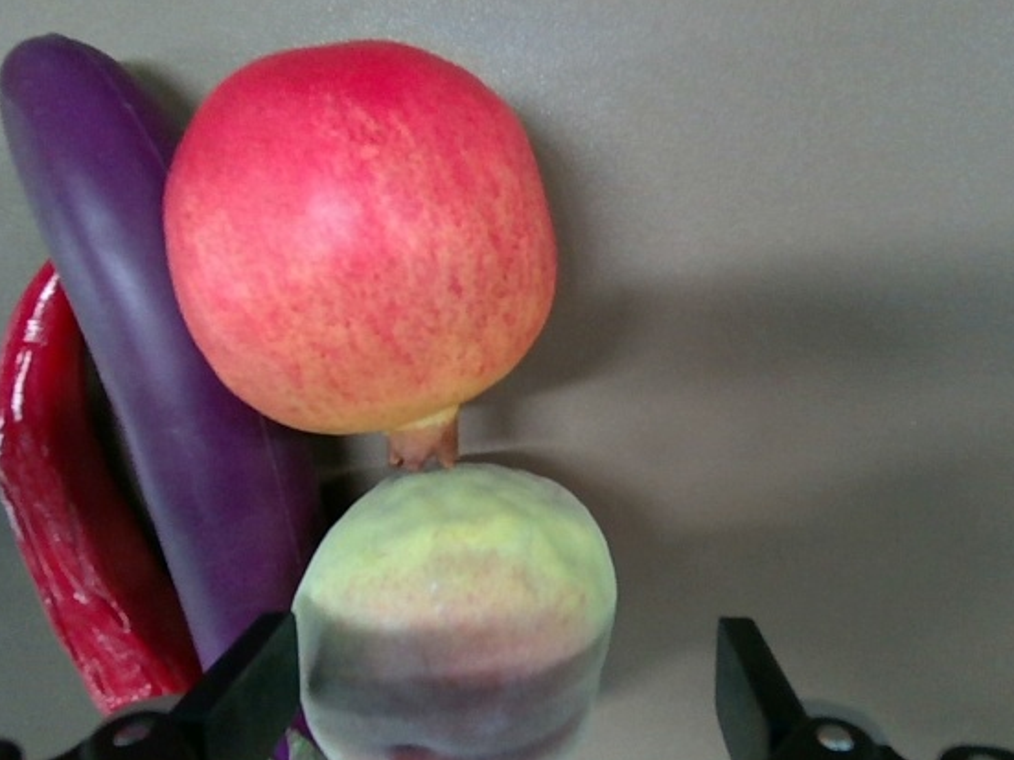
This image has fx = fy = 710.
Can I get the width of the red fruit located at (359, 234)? 7.2 centimeters
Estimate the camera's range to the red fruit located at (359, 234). 11.2 centimeters
